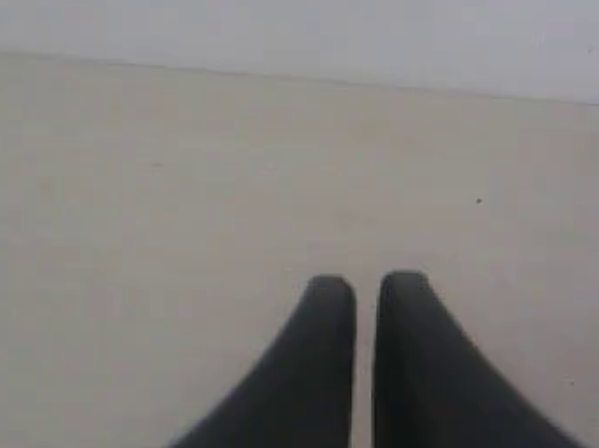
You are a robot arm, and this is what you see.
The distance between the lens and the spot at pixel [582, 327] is 43.1 centimetres.
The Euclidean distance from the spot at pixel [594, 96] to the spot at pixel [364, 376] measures 58.9 centimetres.
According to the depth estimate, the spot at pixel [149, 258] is 48.3 centimetres from the camera.
